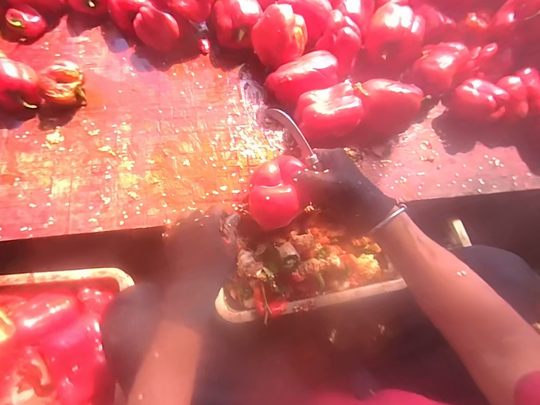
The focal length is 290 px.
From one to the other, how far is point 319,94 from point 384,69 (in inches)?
7.44

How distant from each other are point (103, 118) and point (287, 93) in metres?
0.335

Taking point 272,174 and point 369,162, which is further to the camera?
point 369,162

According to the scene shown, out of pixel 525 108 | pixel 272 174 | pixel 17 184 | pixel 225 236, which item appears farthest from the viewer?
pixel 525 108

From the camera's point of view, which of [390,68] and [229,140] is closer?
[229,140]

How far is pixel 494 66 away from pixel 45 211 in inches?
31.66

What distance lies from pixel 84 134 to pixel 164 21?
0.248 meters

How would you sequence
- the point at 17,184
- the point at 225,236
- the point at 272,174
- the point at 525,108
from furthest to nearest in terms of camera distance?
the point at 525,108
the point at 17,184
the point at 272,174
the point at 225,236

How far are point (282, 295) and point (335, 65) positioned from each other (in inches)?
15.64

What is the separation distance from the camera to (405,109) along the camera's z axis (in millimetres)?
473

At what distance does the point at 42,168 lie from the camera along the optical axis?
0.463 metres

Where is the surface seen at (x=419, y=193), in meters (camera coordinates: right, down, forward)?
(0.254, -0.018, 0.504)

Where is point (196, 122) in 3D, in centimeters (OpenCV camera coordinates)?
(-13.6, -14.7, 50.7)

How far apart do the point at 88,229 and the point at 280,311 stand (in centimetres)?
33.6

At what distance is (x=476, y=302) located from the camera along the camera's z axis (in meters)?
0.313

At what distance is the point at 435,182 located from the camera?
1.680 feet

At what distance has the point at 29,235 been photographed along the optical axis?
1.422 feet

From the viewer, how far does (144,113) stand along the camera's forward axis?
0.505 meters

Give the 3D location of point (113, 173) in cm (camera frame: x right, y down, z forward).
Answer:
(-26.9, -5.1, 47.1)

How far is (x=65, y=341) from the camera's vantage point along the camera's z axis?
1.490 ft

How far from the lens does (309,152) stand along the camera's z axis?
0.392m

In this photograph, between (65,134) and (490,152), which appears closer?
(65,134)

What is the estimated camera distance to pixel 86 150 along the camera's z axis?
0.476 meters
